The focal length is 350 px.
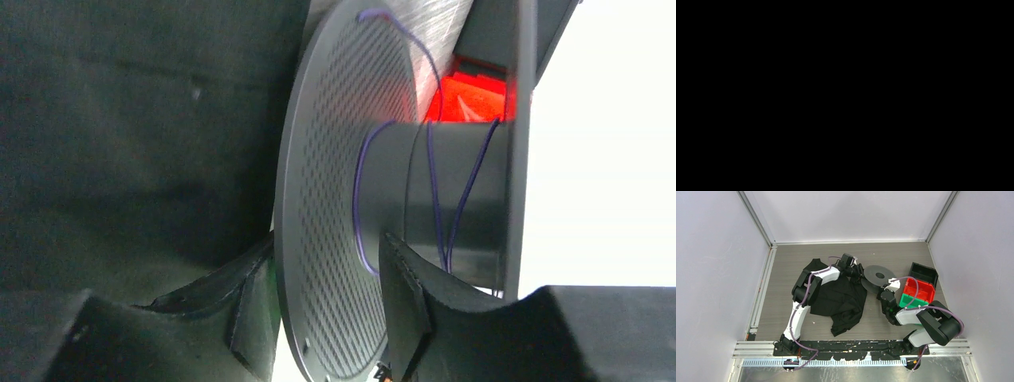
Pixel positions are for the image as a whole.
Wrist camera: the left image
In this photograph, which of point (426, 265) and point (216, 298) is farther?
point (426, 265)

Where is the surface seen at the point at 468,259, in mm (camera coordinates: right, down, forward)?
(54, 27, 142)

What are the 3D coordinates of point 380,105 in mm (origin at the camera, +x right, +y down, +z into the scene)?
(20, -43, 167)

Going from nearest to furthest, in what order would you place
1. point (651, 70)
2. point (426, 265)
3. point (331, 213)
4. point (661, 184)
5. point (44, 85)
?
point (44, 85)
point (426, 265)
point (331, 213)
point (651, 70)
point (661, 184)

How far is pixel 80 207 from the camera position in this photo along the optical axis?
0.257ft

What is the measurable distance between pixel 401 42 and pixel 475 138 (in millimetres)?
73

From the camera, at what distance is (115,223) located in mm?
87

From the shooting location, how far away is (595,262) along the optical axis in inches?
23.44

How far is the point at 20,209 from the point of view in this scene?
0.070 m

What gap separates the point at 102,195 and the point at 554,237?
69.9cm

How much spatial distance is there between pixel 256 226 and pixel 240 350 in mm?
70

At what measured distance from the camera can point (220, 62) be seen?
9.1cm

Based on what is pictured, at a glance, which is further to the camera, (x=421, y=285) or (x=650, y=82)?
(x=650, y=82)

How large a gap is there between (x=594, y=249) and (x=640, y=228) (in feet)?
0.250

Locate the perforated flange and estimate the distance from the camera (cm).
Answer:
(334, 159), 13.4 cm

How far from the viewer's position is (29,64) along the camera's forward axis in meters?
0.061

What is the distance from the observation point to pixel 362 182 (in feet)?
0.513

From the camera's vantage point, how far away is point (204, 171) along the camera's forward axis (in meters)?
0.102
